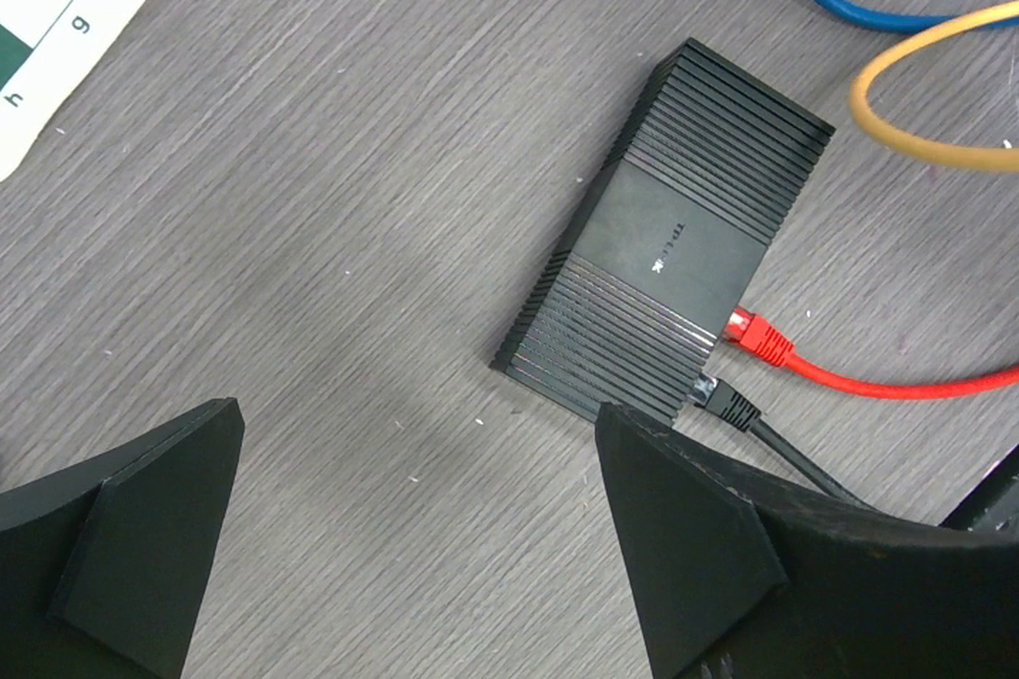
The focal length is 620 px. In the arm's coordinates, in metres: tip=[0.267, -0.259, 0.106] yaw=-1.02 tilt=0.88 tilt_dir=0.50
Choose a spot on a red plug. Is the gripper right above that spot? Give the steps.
Red plug: pixel (757, 333)
Spot straight below the gripper: (405, 386)
Offset right in the image ≈ 0.135 m
Offset up in the image ≈ 0.021 m
Image right, in the arm's axes = (cos(yaw), sin(yaw)) = (cos(-1.02), sin(-1.02)) = (0.523, -0.852)
Image up, in the arm's axes = (-sin(yaw), cos(yaw)) = (0.852, 0.523)
Move = offset right × image right + offset up × image up = 0.135 × (0.523, -0.852) + 0.021 × (0.852, 0.523) = (0.088, -0.104) m
Target = tip + move = (0.267, -0.259) + (0.088, -0.104) = (0.355, -0.363) m
Length of the move = √(0.088² + (-0.104)²) = 0.136 m
Lined up (within 0.02 m)? 0.136 ≥ 0.02, so no
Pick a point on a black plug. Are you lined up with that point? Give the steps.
Black plug: pixel (725, 404)
Spot straight below the gripper: (405, 386)
Offset right in the image ≈ 0.122 m
Offset up in the image ≈ -0.007 m
Image right, in the arm's axes = (cos(yaw), sin(yaw)) = (cos(-1.02), sin(-1.02)) = (0.523, -0.852)
Image up, in the arm's axes = (-sin(yaw), cos(yaw)) = (0.852, 0.523)
Move = offset right × image right + offset up × image up = 0.122 × (0.523, -0.852) + (-0.007) × (0.852, 0.523) = (0.058, -0.108) m
Target = tip + move = (0.267, -0.259) + (0.058, -0.108) = (0.325, -0.367) m
Length of the move = √(0.058² + (-0.108)²) = 0.123 m
Lined up (within 0.02 m)? 0.123 ≥ 0.02, so no
